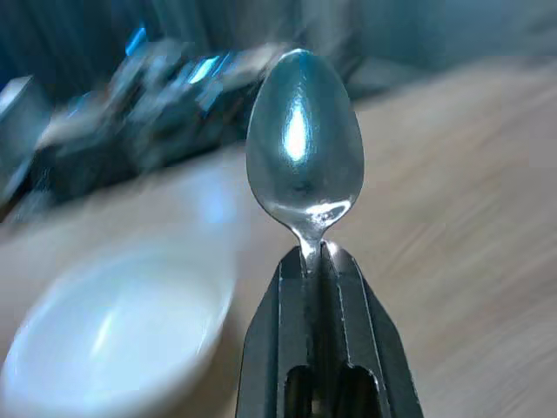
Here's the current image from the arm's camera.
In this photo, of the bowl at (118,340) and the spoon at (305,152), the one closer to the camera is the spoon.
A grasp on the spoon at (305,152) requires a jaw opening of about 4.1 centimetres.
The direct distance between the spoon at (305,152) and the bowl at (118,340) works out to 24.1 centimetres.
